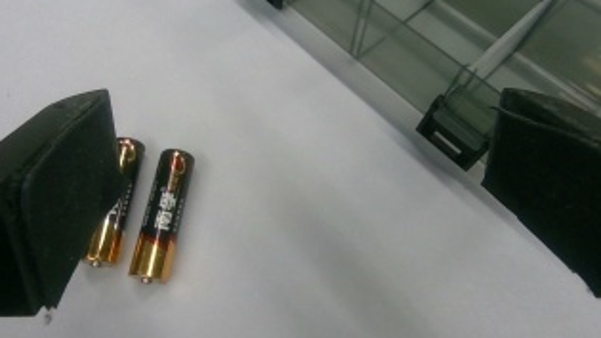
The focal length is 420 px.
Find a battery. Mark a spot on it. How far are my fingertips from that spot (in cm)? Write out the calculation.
Where the fingertips would meet: pixel (304, 140), depth ≈ 11.2 cm
Battery: pixel (153, 256), depth ≈ 14.8 cm
Ahead = object depth - fingertip depth = 14.8 - 11.2 = 3.6 cm
Right of the fingertips ≈ -5.1 cm
Down from the fingertips ≈ 4.4 cm
Distance = √(ahead² + right² + down²) = √(3.6² + (-5.1)² + 4.4²) = 7.6 cm
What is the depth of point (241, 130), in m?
0.184
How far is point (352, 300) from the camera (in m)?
0.149
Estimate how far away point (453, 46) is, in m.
0.206
